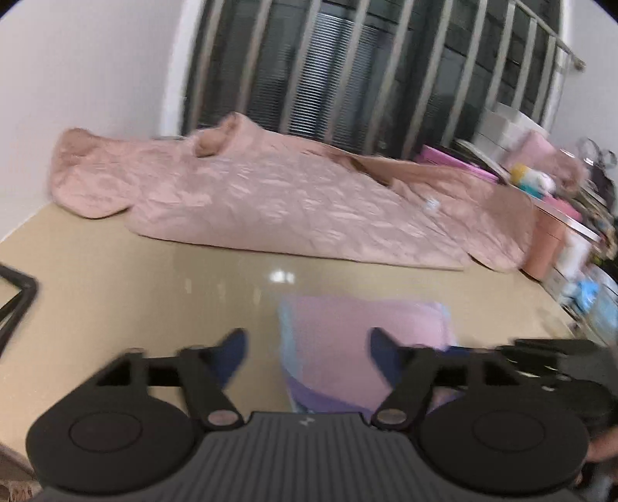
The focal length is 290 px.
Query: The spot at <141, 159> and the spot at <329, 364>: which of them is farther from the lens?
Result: the spot at <141, 159>
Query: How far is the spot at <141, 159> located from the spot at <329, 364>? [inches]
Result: approx. 21.4 inches
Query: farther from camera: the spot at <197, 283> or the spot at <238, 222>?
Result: the spot at <238, 222>
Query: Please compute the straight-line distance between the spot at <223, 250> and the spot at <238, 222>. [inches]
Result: approx. 2.2 inches
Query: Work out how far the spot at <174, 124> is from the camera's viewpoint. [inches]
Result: approx. 30.9 inches
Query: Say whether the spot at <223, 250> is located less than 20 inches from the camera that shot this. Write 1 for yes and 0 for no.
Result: 1
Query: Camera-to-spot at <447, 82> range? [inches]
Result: approx. 29.3 inches
